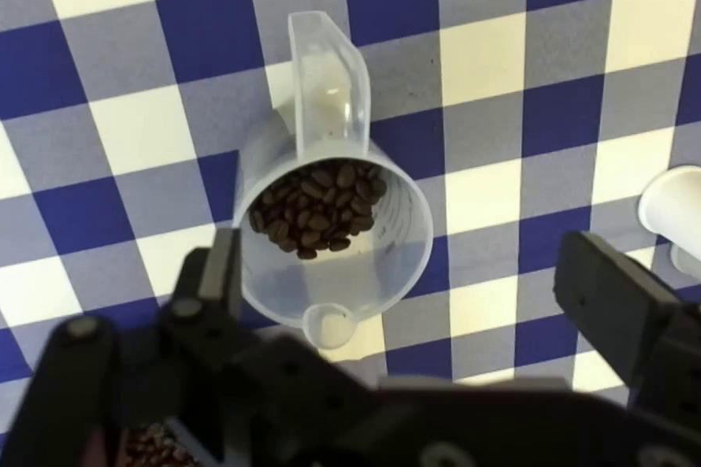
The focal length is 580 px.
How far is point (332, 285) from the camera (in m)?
0.28
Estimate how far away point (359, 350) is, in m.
0.39
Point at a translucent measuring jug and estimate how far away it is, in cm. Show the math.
Pixel: (317, 294)
Edges: (304, 11), (348, 339)
Size in the image = sqrt((348 - 304)^2 + (339 - 11)^2) = 331 px
True size: about 15.4 cm
Depth = focal length * true size / size in the image = 580 * 15.4 / 331 = 27.0 cm
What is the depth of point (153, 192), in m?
0.31
